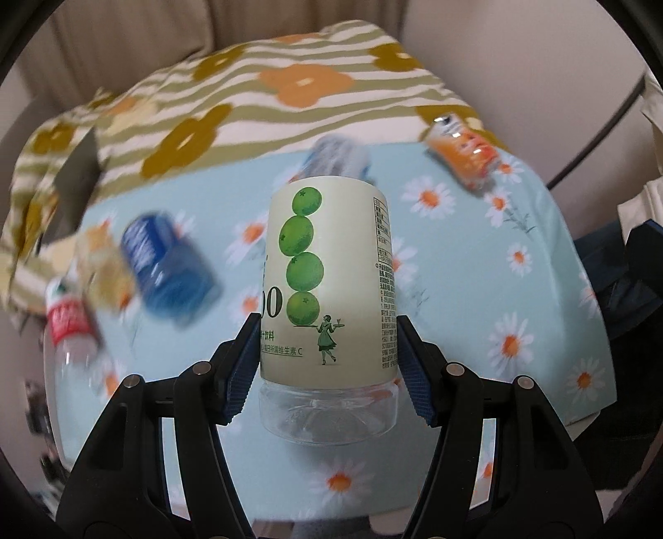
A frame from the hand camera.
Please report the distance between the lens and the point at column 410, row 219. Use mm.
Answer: The camera is 253 millimeters from the point at column 410, row 219.
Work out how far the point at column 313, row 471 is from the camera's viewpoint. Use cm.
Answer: The point at column 313, row 471 sits about 15.6 centimeters away.
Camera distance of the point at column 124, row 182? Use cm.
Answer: 53.6 centimeters or so.
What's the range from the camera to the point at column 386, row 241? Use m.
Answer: Approximately 0.108 meters.
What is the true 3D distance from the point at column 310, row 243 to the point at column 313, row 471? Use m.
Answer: That's roughly 0.195 meters.
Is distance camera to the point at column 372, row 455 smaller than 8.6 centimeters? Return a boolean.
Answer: false
